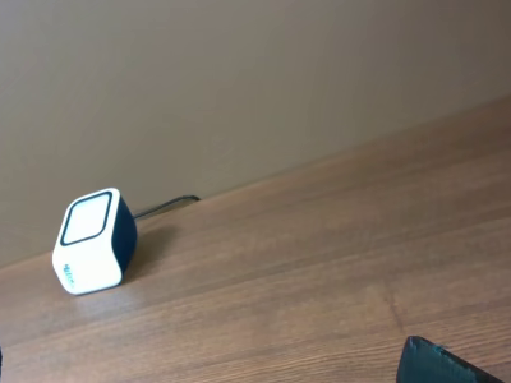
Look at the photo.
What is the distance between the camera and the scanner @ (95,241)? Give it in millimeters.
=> 510 millimeters
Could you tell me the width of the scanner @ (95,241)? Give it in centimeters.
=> 11.0 centimeters
